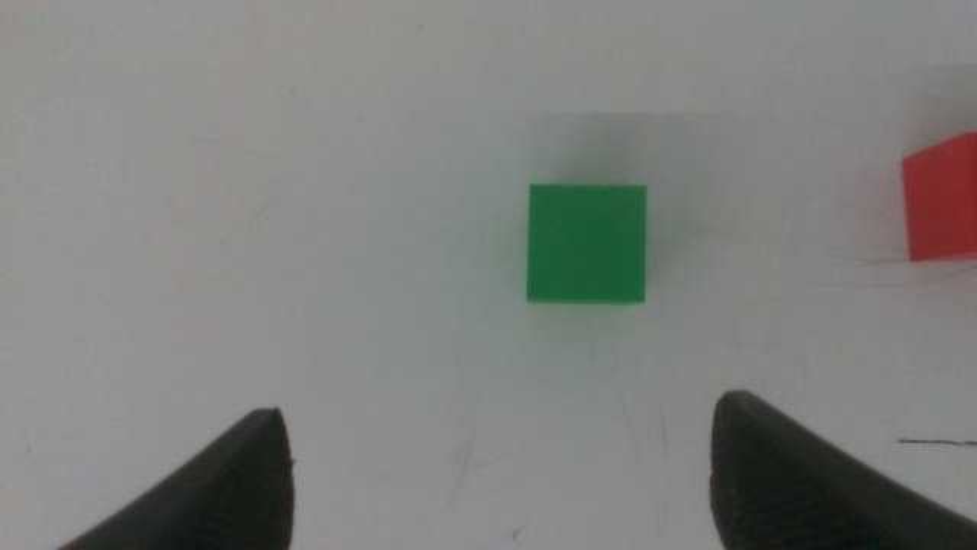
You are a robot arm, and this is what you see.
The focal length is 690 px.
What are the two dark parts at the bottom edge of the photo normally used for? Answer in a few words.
Gripping and holding objects
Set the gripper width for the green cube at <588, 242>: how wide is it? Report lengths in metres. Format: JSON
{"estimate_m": 0.049}
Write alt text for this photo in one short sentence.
A green cube and a partly visible red block sit on a scuffed white surface in front of a dark two-fingered gripper.
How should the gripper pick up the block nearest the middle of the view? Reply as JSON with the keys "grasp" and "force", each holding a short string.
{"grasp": "close the fingers on two opposite flat sides", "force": "gentle but firm enough not to slip"}
